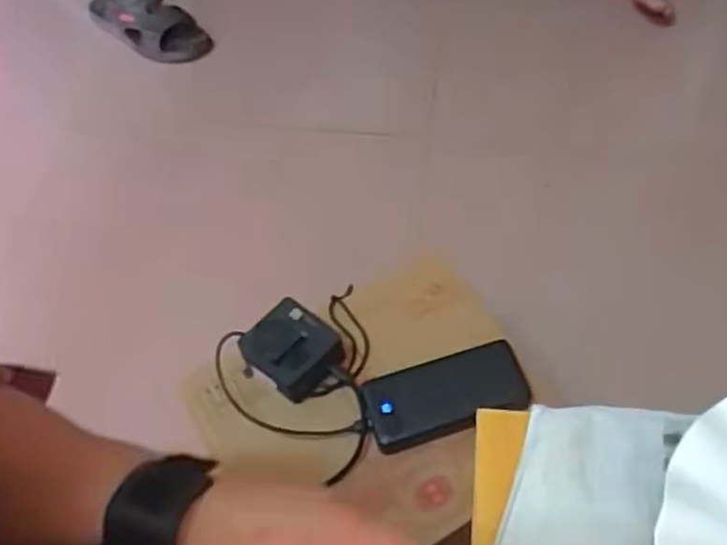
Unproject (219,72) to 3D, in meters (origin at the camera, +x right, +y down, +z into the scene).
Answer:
(-0.301, -0.429, 1.631)

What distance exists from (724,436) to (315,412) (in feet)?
1.422

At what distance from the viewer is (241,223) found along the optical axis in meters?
1.854

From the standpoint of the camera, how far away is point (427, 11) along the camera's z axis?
156.3cm

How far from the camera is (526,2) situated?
149.6 centimetres

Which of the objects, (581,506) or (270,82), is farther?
(270,82)

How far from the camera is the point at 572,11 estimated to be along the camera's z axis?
145.9cm

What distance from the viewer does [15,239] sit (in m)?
1.828

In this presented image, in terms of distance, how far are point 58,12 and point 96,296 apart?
674 mm

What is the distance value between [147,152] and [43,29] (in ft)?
1.015

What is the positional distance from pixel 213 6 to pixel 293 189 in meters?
0.441

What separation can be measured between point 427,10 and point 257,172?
1.795ft

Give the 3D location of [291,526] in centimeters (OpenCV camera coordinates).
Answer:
(-3.0, 11.2, 32.7)

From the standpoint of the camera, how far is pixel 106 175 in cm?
177.4

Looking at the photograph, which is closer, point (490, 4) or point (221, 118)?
point (490, 4)

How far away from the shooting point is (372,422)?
695 mm

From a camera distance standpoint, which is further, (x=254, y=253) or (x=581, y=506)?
(x=254, y=253)

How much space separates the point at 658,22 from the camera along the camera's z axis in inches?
54.15

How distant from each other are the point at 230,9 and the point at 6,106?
20.60 inches

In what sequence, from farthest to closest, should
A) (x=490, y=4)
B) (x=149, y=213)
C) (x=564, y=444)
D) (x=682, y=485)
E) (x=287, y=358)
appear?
(x=149, y=213) → (x=490, y=4) → (x=287, y=358) → (x=564, y=444) → (x=682, y=485)

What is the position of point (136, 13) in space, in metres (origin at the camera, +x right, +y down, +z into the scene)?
(-0.399, -0.464, 1.387)

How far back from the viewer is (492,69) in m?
1.555

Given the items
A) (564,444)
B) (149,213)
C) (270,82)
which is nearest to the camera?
(564,444)
